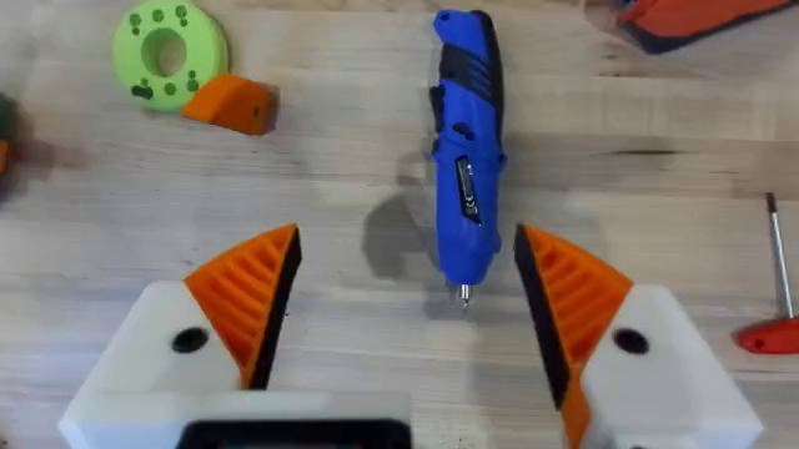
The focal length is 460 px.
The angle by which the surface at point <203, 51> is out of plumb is 89 deg.
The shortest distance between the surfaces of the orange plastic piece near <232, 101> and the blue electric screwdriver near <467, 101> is 126 millimetres.
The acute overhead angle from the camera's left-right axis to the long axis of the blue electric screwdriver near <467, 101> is 87 deg.
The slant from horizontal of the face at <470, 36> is 3 deg.
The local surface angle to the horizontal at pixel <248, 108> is 88 deg.
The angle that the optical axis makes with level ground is 83 deg.
